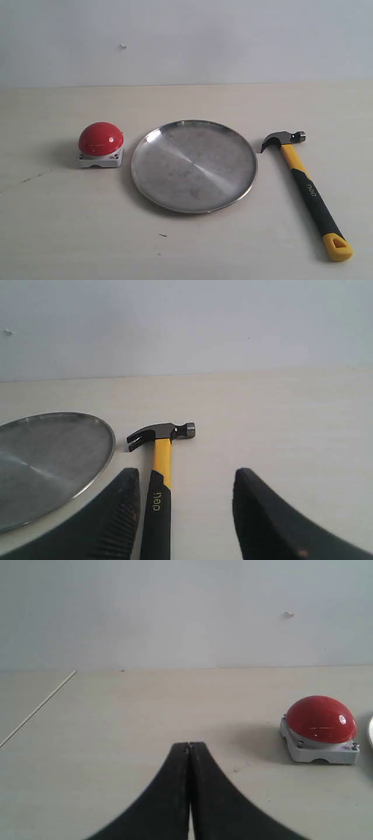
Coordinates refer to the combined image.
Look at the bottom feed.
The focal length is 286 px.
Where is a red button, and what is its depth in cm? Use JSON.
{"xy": [321, 720], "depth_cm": 38.5}
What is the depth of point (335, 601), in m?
0.60
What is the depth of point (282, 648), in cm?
66.0
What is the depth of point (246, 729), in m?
0.48
